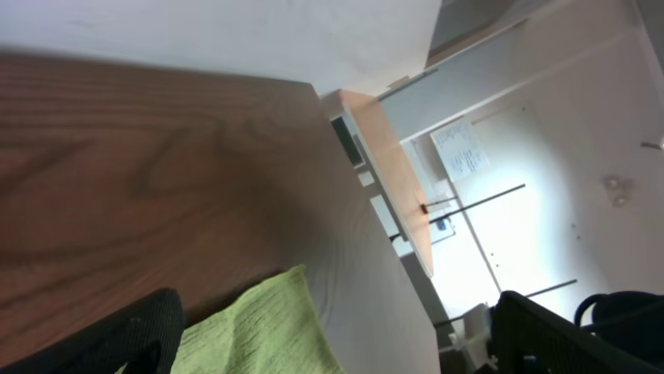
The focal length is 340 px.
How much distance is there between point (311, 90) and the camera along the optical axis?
35.33 inches

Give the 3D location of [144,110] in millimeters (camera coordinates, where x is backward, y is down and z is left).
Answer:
(-302, -70, 171)

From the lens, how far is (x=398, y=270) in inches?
36.82

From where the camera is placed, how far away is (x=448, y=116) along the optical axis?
3.27 metres

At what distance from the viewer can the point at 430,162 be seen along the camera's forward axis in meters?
3.54

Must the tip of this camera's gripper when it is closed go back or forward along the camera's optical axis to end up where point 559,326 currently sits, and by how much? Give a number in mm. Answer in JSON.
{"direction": "back", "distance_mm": 25}

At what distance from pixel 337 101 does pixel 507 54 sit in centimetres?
253.9

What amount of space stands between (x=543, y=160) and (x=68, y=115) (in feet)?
12.26

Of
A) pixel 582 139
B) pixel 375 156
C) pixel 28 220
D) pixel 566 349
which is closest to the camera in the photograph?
pixel 566 349

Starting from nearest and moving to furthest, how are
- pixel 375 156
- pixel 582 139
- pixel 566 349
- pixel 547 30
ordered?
pixel 566 349, pixel 375 156, pixel 547 30, pixel 582 139

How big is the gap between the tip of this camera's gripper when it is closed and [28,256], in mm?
183

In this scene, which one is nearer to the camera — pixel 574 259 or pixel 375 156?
pixel 375 156

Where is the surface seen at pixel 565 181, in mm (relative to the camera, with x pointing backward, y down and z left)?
(-3229, -62, -2241)

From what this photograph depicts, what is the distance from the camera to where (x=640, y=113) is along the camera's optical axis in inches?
118.67

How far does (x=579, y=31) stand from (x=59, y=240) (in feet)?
12.57

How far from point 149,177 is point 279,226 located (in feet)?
0.62

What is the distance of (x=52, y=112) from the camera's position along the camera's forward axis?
223mm

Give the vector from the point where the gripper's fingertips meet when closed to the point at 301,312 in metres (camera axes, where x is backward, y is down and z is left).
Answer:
(-0.295, 0.111, 0.037)

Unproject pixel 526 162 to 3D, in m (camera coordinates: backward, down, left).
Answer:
(-3.275, -0.245, -1.881)

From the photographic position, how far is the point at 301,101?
0.76 meters

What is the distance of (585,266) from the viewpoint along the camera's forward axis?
3308mm

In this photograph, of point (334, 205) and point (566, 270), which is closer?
point (334, 205)

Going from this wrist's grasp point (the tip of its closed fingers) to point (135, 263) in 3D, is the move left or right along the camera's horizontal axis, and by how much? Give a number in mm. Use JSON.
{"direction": "left", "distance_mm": 137}

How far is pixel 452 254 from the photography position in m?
3.59

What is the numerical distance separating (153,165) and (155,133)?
0.04 m

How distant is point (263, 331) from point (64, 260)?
0.578 feet
